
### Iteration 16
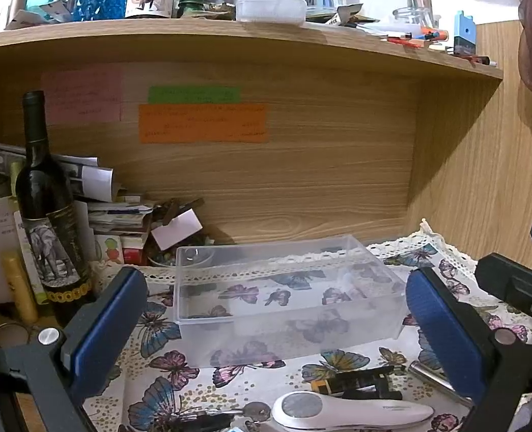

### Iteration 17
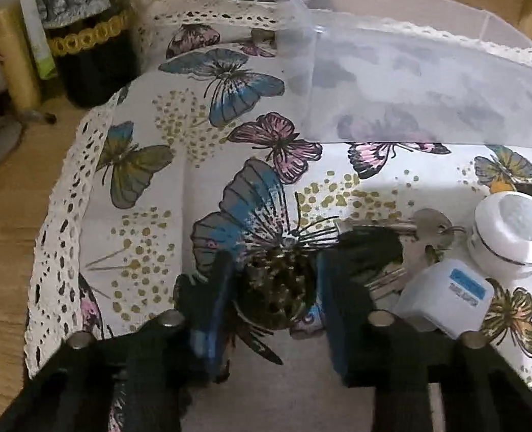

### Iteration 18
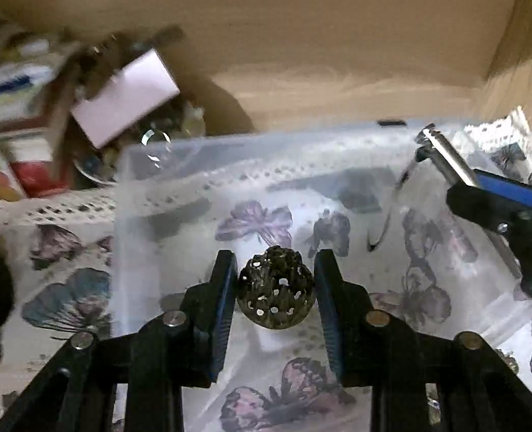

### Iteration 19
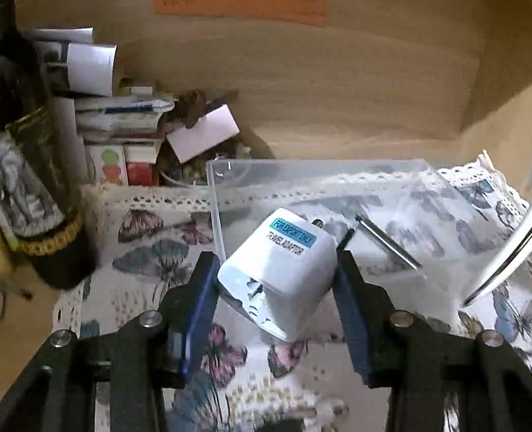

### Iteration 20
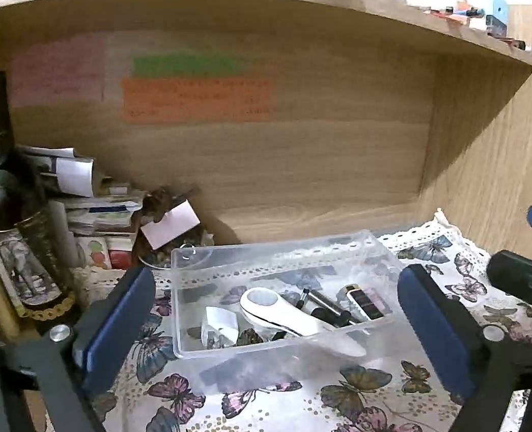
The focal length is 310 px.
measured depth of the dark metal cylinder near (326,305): 36.7 cm
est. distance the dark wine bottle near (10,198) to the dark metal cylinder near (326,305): 35.7 cm
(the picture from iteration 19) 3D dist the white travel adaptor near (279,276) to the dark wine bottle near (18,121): 19.0 cm
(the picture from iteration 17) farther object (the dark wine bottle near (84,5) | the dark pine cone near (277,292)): the dark wine bottle
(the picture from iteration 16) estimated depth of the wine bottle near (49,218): 28.2 cm
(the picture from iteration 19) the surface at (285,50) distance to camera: 34.6 cm
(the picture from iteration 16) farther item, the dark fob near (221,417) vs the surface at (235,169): the surface at (235,169)
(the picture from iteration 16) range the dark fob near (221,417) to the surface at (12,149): 38.4 cm
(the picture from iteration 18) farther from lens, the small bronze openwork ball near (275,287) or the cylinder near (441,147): the cylinder
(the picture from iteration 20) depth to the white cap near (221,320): 31.3 cm
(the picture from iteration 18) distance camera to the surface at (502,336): 18.4 cm
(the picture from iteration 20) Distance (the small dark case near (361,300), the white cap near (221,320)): 18.3 cm
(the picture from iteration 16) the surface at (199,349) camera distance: 29.6 cm
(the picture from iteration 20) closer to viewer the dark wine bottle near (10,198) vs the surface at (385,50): the dark wine bottle near (10,198)
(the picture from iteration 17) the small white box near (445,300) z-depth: 8.9 cm
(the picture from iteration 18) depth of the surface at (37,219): 18.0 cm
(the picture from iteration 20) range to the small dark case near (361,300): 38.4 cm
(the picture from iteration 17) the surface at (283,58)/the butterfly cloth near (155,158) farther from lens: the surface at (283,58)
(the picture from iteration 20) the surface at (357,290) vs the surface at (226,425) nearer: the surface at (226,425)
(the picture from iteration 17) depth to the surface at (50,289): 11.8 cm
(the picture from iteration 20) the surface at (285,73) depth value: 41.3 cm
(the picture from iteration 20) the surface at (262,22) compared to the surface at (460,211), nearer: the surface at (262,22)
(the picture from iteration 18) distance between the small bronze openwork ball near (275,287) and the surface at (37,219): 18.0 cm
